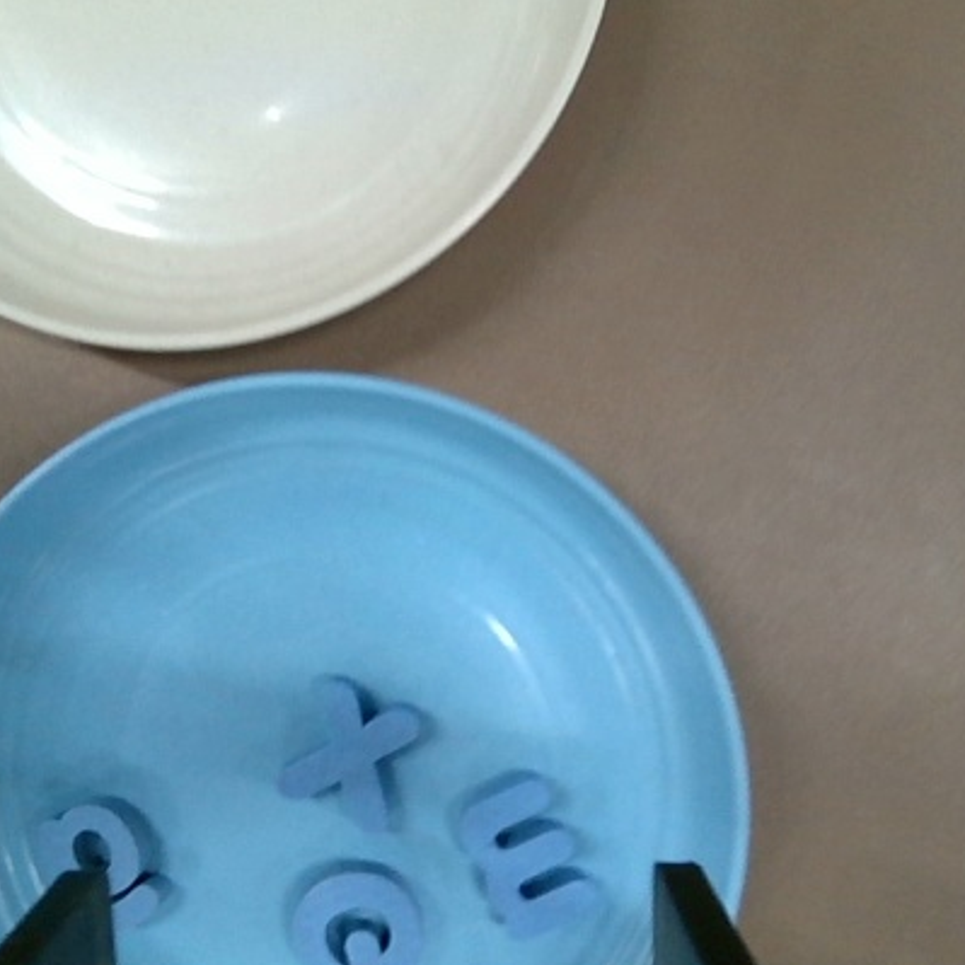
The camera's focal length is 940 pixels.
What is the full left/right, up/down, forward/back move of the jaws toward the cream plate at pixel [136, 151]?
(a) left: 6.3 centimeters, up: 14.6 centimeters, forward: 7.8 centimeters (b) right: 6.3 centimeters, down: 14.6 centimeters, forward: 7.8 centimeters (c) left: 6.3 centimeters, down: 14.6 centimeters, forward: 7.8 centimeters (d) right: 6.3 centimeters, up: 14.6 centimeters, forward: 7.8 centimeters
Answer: (a)
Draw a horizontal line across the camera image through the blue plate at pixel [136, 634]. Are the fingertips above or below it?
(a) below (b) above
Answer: (a)
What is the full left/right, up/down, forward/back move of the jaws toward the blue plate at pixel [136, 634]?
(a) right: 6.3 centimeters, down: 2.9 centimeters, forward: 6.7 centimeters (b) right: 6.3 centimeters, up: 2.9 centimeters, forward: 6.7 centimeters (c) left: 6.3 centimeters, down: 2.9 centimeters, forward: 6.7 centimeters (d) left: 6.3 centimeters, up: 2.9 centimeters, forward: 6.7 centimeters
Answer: (d)
